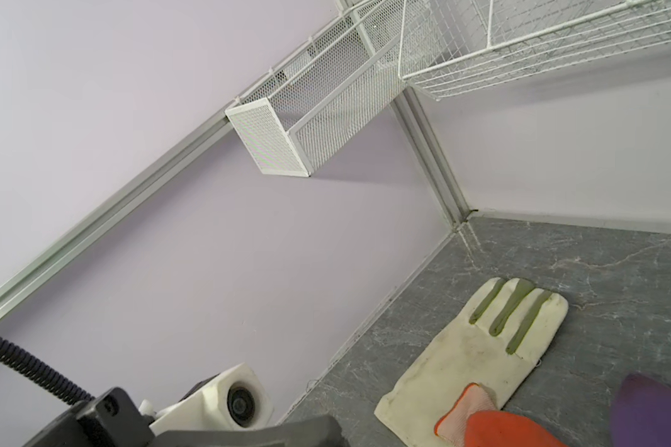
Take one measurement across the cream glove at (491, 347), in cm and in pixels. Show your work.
Actual span ≈ 24.2 cm
Opposite edges: (407, 445), (542, 289)
Span in pixels = √((542 - 407)² + (445 - 289)²) = 206 px
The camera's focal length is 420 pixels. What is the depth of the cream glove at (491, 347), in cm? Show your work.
Depth = focal length · actual span / span in pixels = 420 · 24.2 / 206 = 49.3 cm
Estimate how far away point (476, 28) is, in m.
0.538
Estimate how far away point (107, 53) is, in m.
0.546
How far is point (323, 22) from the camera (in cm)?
66.9
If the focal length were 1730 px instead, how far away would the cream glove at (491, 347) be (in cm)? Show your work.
Depth = focal length · actual span / span in pixels = 1730 · 24.2 / 206 = 203.2 cm
